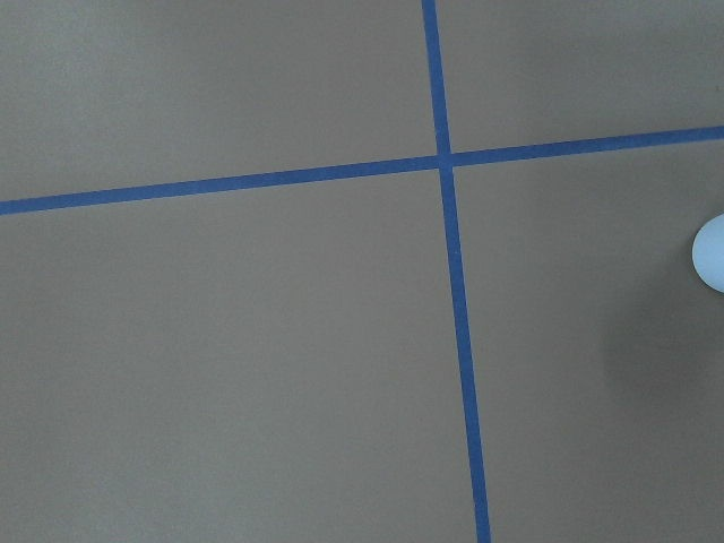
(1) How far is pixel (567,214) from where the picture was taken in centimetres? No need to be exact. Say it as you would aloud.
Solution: Thirty-nine centimetres
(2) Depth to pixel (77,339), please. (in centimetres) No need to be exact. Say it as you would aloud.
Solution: Forty centimetres
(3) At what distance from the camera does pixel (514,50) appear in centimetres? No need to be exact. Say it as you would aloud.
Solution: Thirty-nine centimetres
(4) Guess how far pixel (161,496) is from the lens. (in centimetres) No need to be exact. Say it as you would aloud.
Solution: Forty centimetres
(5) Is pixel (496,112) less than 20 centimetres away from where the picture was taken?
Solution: No
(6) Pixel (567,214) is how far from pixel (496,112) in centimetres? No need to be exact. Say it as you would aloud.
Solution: Nine centimetres
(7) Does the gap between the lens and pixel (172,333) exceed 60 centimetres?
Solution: No
